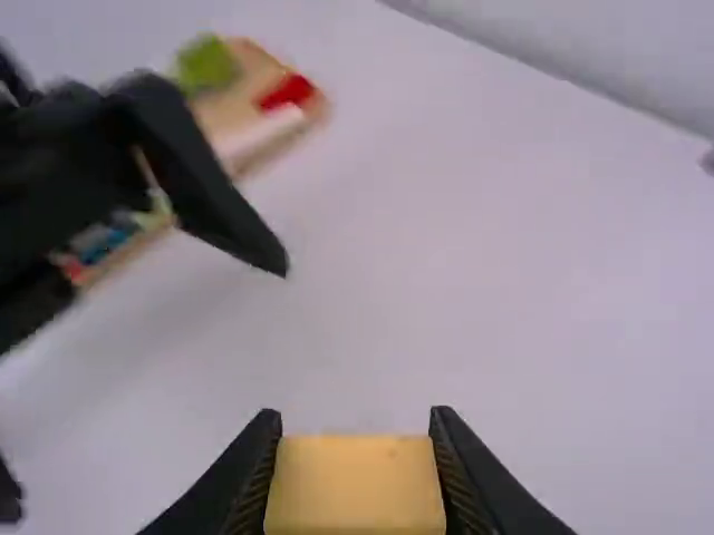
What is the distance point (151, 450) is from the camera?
0.35 m

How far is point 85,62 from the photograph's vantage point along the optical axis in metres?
0.66

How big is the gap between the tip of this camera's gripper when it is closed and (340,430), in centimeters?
23.0

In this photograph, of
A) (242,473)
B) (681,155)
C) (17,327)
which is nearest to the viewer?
(242,473)

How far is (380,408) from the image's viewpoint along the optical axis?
1.022 feet

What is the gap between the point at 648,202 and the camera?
1.120 ft

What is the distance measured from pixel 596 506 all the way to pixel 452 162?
12.02 inches

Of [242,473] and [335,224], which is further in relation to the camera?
[335,224]

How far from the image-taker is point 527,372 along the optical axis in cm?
29.6

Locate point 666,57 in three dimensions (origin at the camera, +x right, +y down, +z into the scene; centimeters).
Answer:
(25.8, -18.1, 36.3)

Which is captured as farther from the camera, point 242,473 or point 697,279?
point 697,279

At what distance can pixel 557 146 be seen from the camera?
0.40m

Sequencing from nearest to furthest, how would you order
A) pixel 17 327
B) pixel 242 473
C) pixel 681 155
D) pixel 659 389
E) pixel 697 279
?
pixel 242 473, pixel 17 327, pixel 659 389, pixel 697 279, pixel 681 155

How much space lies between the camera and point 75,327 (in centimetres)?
45.6

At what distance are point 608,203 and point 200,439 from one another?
375 mm

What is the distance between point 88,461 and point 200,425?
0.339 ft

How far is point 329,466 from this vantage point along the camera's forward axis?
85 mm

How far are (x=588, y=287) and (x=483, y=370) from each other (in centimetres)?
9.9

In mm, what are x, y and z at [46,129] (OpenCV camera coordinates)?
(-101, -46, 140)

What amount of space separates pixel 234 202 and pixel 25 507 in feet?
1.22

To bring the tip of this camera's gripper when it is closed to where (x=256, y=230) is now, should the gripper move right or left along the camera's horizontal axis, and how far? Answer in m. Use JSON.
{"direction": "left", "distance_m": 0.036}

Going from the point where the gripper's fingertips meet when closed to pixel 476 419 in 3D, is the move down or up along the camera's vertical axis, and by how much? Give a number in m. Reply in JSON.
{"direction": "down", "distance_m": 0.062}

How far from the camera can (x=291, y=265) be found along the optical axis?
1.356 feet

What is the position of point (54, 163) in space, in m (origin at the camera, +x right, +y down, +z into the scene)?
(-0.097, -0.035, 0.138)

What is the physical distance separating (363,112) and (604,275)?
327 millimetres

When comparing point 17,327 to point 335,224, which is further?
point 335,224

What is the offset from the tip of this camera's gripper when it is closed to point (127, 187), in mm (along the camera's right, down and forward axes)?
(-87, -67, 68)
